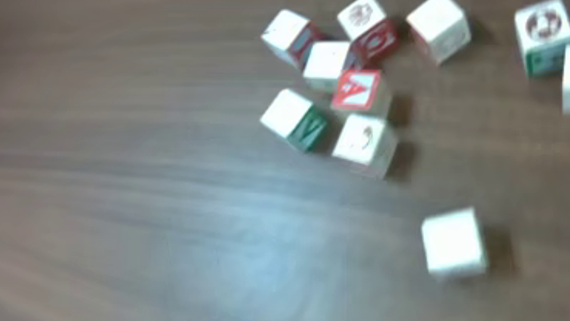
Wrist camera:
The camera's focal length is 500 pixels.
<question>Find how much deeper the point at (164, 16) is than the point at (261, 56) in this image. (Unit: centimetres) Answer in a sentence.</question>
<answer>Along the optical axis, the point at (164, 16) lies beyond the point at (261, 56) by 9.1 centimetres.</answer>
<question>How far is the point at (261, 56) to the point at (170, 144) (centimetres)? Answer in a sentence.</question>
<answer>The point at (261, 56) and the point at (170, 144) are 11.1 centimetres apart.</answer>
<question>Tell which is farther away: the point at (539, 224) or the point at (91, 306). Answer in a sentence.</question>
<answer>Checking the point at (539, 224) against the point at (91, 306), the farther from the camera turns out to be the point at (91, 306).</answer>
